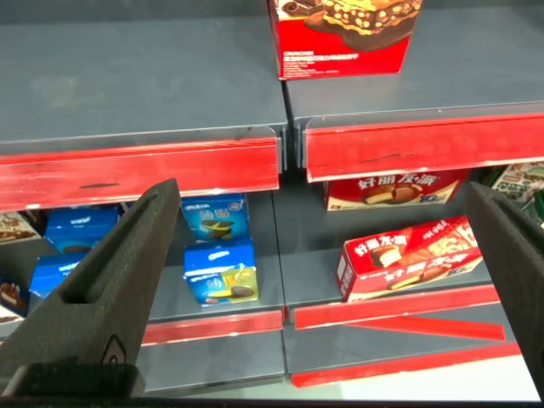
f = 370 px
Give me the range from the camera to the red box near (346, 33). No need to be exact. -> ~26 centimeters
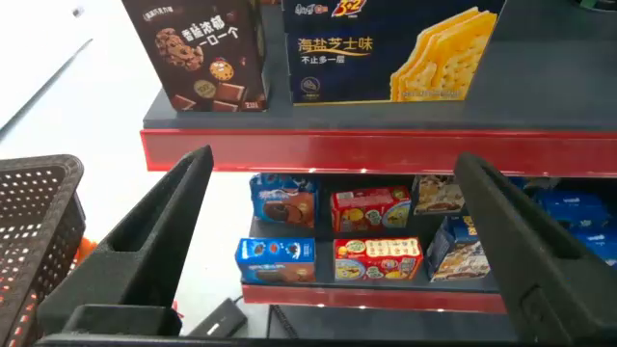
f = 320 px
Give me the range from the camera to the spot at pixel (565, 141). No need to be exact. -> ~26 centimeters
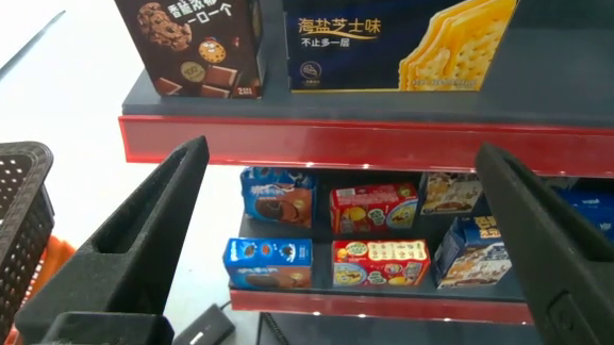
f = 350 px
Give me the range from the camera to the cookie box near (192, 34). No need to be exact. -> ~25 centimeters
